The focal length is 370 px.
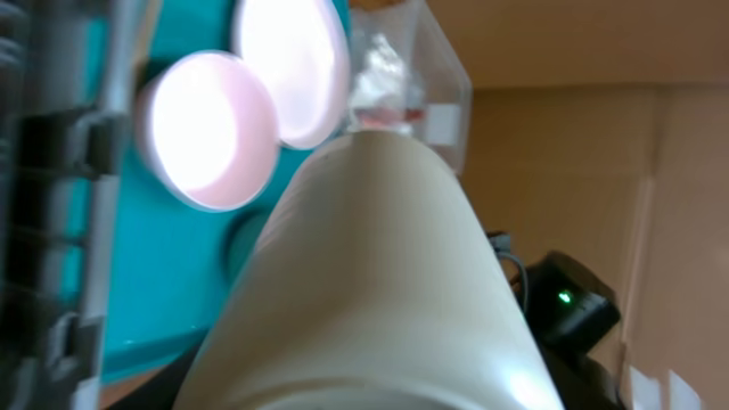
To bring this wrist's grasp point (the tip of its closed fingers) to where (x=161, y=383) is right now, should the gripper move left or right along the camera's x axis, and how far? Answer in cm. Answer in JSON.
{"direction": "left", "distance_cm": 4.5}

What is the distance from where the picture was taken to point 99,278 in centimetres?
17.0

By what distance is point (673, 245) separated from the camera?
0.767 meters

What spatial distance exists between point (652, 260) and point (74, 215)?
0.975 meters

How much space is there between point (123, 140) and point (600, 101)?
0.964 meters

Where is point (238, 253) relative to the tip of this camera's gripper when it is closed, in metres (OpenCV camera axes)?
(-0.123, 0.012, 0.266)

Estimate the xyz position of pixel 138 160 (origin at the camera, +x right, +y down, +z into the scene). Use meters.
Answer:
(-0.172, -0.035, 0.278)

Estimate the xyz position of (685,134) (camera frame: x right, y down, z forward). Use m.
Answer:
(0.673, -0.150, 0.770)

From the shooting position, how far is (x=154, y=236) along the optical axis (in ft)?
0.966

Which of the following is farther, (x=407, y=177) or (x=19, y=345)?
(x=19, y=345)

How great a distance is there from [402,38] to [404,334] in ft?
1.483

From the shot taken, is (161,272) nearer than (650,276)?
Yes

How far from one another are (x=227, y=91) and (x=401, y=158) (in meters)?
0.246

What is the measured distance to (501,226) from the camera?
939 mm

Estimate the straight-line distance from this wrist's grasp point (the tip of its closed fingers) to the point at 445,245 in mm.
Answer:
33

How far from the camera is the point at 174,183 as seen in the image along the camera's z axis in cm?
25.4

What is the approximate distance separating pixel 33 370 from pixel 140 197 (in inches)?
5.27

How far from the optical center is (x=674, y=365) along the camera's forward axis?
2.460ft

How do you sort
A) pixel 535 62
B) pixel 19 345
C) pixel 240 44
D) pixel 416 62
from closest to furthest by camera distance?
1. pixel 19 345
2. pixel 240 44
3. pixel 416 62
4. pixel 535 62

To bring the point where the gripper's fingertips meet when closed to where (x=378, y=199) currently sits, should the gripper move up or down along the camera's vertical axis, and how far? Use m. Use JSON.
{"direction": "up", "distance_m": 0.035}

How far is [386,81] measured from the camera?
56.5 centimetres

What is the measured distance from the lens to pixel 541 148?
90.4 cm

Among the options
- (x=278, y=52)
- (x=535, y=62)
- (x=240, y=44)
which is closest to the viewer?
(x=240, y=44)

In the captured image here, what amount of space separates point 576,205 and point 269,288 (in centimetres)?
94.0

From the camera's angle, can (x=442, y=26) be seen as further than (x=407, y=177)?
Yes

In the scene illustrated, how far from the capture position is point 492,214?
0.952 meters

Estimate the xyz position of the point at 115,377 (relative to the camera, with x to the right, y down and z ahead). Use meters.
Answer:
(-0.045, 0.031, 0.067)
